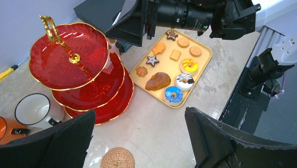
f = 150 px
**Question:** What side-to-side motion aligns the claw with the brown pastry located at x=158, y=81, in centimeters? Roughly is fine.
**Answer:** For the brown pastry located at x=158, y=81: 4 centimeters to the right.

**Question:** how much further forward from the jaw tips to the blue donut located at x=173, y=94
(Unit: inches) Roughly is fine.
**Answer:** Estimated 10 inches.

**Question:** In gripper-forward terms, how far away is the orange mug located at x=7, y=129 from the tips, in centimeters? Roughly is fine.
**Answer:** Approximately 9 centimeters.

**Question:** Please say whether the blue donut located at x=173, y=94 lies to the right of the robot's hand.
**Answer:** yes

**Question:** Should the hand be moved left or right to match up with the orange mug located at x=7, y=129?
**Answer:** Left, judging by the image.

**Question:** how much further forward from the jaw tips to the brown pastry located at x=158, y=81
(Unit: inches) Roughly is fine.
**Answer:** 11 inches.

